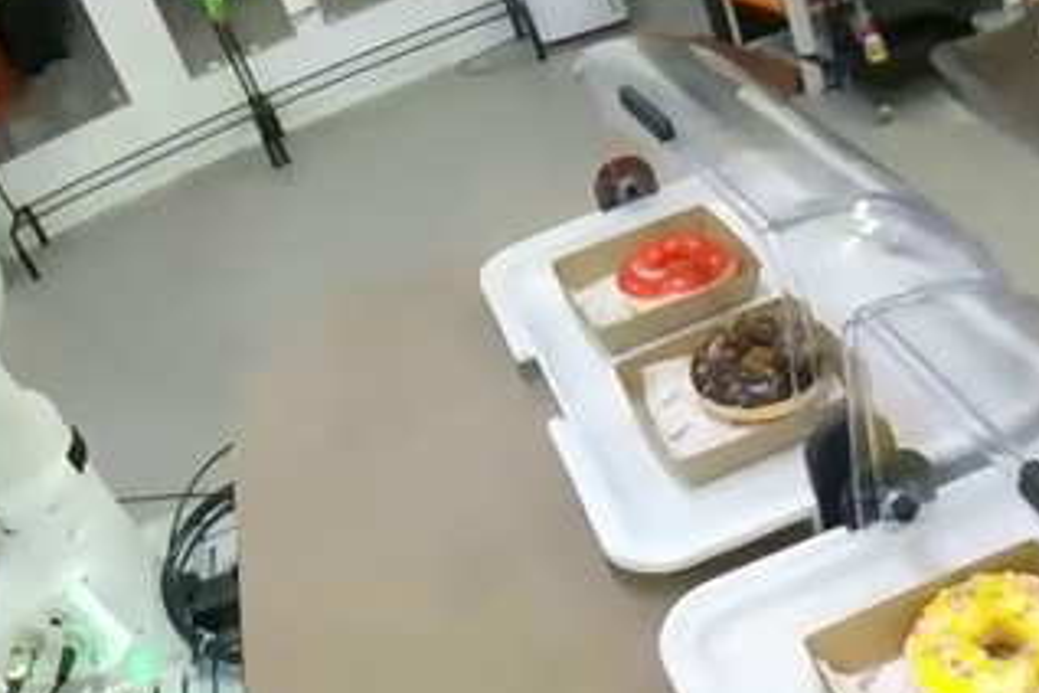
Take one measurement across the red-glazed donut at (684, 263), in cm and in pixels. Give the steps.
Actual span ≈ 9.1 cm
Edge pixels: (617, 280), (728, 252)
Apparent span = √((728 − 617)² + (280 − 252)²) = 114 px
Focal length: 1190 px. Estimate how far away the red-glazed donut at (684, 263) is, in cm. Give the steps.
Distance from the camera = focal length × actual span ÷ apparent span = 1190 × 9.1 ÷ 114 = 95.0 cm
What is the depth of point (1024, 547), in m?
0.578
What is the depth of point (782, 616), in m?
0.633
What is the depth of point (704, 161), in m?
0.688
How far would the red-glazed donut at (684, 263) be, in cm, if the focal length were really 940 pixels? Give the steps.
Distance from the camera = focal length × actual span ÷ apparent span = 940 × 9.1 ÷ 114 = 75.0 cm
